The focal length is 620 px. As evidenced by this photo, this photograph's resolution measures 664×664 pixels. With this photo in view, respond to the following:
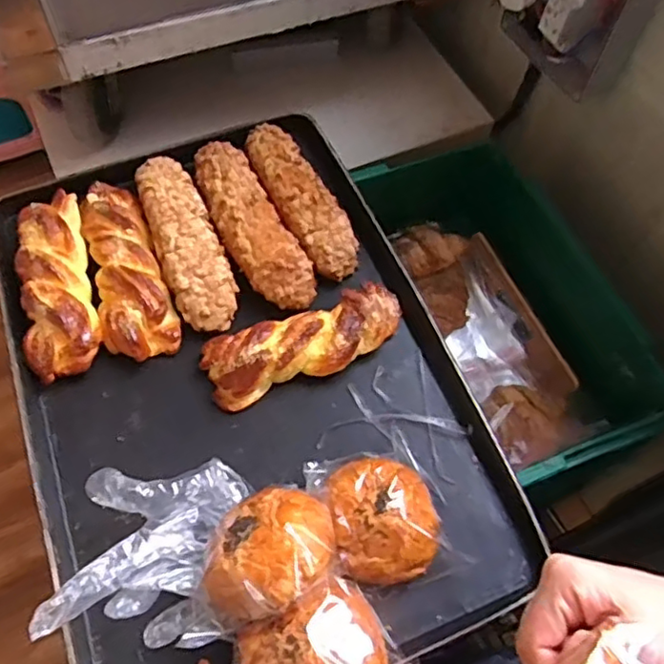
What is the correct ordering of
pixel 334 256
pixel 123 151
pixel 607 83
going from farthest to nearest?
pixel 123 151, pixel 607 83, pixel 334 256

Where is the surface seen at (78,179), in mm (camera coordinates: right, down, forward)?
(-292, -176, 712)

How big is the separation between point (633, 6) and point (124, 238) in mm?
595

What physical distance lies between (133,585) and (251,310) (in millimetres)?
283

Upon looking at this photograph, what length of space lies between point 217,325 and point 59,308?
15.4 centimetres

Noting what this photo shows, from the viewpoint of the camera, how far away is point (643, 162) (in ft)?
2.47

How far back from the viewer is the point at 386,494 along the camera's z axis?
1.711ft

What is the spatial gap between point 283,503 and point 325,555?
56 mm

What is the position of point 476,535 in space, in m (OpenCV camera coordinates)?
(0.130, 0.183, 0.563)

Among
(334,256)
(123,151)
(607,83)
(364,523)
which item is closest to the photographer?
(364,523)

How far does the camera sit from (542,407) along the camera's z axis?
0.72m

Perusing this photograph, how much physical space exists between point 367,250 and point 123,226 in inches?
10.55

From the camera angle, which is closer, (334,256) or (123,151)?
(334,256)

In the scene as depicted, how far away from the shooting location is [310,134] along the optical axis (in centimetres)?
74.6

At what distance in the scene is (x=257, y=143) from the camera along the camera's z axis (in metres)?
0.72

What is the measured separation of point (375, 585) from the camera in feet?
1.70

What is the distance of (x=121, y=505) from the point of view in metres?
0.51

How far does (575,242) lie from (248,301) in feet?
1.26

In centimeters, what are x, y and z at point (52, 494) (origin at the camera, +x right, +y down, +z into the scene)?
(-25.2, 14.7, 56.1)

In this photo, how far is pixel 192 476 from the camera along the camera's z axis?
54.7cm

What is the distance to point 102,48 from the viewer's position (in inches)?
25.88

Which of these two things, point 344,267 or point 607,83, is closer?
point 344,267

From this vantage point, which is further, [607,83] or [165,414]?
[607,83]
